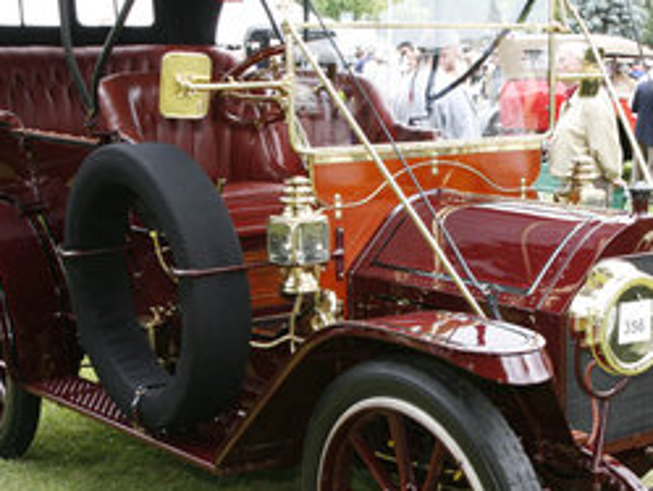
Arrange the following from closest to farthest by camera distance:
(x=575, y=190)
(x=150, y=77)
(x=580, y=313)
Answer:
(x=580, y=313)
(x=575, y=190)
(x=150, y=77)

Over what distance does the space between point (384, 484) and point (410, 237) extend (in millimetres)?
830

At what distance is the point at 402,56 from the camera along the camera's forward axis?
457 centimetres

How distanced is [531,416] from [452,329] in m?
0.41

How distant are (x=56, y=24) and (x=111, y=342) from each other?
1902 millimetres

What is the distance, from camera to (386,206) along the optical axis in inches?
159

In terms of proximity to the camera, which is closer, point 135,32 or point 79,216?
point 79,216

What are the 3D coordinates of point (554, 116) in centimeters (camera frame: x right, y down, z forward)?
(84, -47, 445)

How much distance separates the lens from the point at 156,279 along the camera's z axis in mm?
4543

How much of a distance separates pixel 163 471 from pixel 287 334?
1177 millimetres

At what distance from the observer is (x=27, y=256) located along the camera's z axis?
4905 mm

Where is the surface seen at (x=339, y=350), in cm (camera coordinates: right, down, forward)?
(4, 30, 345)

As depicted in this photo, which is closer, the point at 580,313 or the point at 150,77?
the point at 580,313

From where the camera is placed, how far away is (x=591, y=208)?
3.78m

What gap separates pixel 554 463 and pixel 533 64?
69.5 inches

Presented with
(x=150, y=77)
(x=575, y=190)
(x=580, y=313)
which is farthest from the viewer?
(x=150, y=77)

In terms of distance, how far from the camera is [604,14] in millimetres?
33281

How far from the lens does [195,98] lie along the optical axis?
419 cm

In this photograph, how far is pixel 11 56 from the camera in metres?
5.40

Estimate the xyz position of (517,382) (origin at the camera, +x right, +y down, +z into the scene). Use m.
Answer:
(0.43, 0.31, 2.73)

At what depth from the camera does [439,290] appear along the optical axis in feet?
11.6

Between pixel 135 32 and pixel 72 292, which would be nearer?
pixel 72 292

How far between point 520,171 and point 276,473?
4.99 ft
